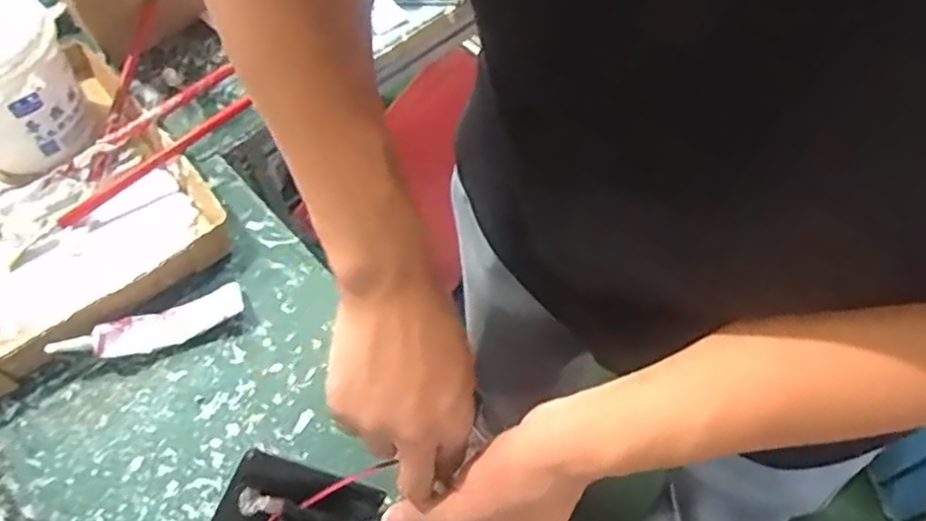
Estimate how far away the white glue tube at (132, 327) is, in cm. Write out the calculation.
Edge pixels: (46, 353), (242, 291)
Real size ≈ 16.0 cm
Size in the image = √((242 - 46)² + (353 - 291)²) = 206 px
Focal length ≈ 680 px
Distance = focal length · real size / size in the image = 680 · 16.0 / 206 = 52.8 cm
